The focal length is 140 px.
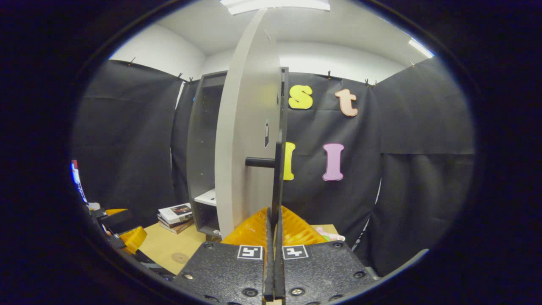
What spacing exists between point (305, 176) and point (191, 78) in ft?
3.56

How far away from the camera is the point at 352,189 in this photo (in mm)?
674

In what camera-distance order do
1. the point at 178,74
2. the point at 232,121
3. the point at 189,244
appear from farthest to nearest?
the point at 178,74, the point at 189,244, the point at 232,121

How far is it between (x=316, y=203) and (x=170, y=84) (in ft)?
4.07

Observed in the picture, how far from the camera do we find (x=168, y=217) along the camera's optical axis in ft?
1.03

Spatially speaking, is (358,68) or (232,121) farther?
(358,68)

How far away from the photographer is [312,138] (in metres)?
0.69

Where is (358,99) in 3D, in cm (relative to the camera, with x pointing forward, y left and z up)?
(64.7, -52.8, 38.9)

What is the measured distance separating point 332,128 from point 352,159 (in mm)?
227

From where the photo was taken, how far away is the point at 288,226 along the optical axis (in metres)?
0.09

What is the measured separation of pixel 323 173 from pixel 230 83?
0.69 m

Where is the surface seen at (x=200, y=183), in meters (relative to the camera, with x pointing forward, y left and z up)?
(0.327, 0.195, -0.086)

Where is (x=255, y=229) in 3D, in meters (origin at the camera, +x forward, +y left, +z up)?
(0.091, 0.013, -0.064)

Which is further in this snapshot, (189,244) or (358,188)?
(358,188)

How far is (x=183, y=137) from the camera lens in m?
0.73

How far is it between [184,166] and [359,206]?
1.15 m

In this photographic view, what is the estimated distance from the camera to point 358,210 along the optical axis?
2.209 feet

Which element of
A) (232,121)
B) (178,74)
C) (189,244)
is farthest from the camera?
(178,74)

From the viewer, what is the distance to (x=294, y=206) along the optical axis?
710 millimetres

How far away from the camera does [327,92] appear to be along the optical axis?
672 mm

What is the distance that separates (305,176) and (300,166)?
0.239 feet

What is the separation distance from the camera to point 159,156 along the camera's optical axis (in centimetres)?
60.6
